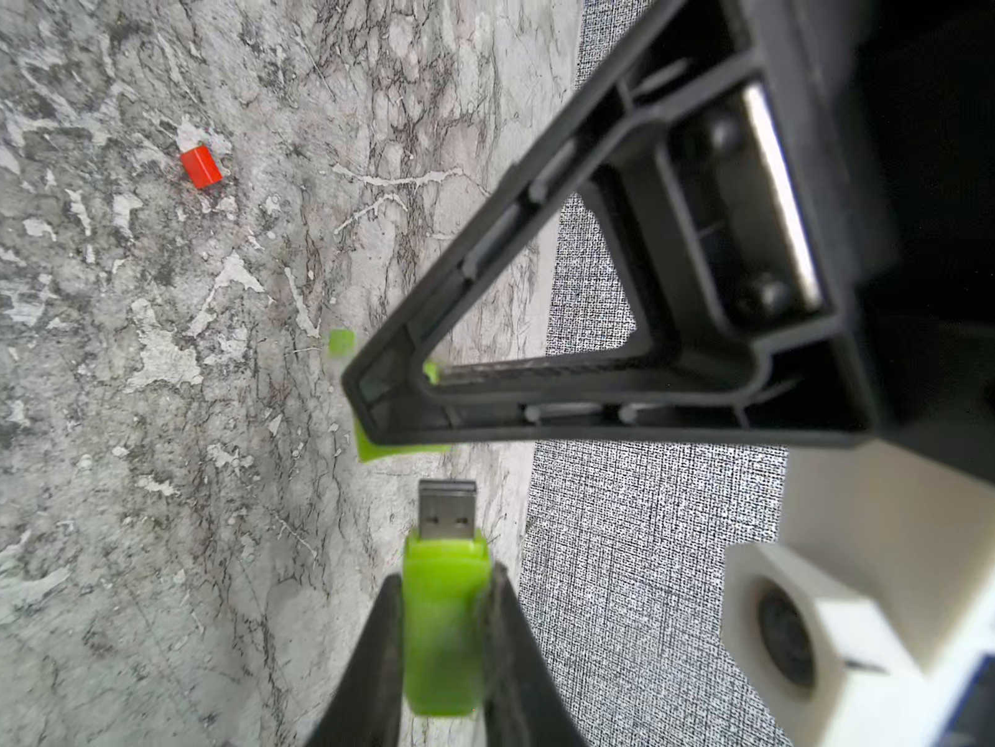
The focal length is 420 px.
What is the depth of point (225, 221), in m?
0.240
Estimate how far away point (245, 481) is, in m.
0.263
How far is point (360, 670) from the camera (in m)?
0.069
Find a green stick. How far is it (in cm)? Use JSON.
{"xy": [443, 646], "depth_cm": 8.4}
